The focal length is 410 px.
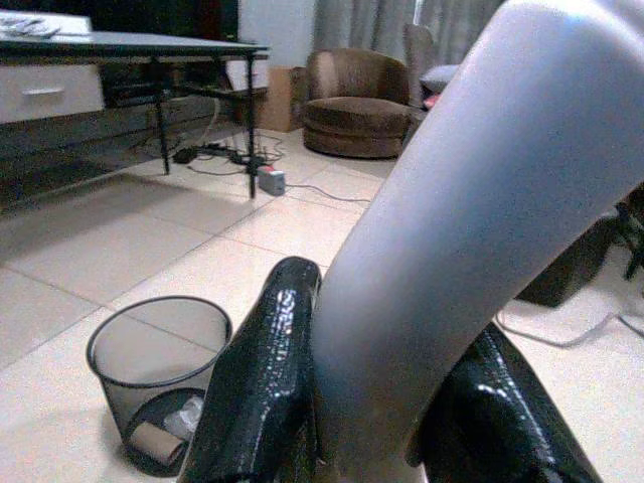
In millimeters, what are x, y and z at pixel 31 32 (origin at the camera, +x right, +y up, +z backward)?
(-688, 486, -961)

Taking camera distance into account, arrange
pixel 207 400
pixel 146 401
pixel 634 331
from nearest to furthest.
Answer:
pixel 207 400
pixel 146 401
pixel 634 331

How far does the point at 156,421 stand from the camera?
27.54 inches

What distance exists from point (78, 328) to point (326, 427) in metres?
1.093

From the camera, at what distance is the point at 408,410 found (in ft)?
0.202

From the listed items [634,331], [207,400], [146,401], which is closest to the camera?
[207,400]

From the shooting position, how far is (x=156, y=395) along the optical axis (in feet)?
2.176

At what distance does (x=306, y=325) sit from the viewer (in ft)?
0.203

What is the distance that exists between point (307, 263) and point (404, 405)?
0.032 meters

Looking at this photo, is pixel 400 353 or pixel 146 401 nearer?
pixel 400 353

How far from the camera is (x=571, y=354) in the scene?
3.268 ft

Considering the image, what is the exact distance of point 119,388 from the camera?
0.632 m

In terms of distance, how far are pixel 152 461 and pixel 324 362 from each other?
0.768m

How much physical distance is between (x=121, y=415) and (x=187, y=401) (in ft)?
0.355

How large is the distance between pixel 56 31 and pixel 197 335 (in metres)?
0.829

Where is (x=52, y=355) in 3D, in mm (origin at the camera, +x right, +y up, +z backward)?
(-589, -259, -885)

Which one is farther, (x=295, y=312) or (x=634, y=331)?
(x=634, y=331)

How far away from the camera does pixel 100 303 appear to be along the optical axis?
1062 mm

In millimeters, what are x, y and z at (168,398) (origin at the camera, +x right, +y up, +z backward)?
(-261, -275, -688)

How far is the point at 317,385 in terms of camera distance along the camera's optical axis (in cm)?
6.0

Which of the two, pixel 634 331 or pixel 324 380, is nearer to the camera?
pixel 324 380

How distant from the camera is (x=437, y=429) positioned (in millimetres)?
62

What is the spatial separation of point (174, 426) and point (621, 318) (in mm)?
1203
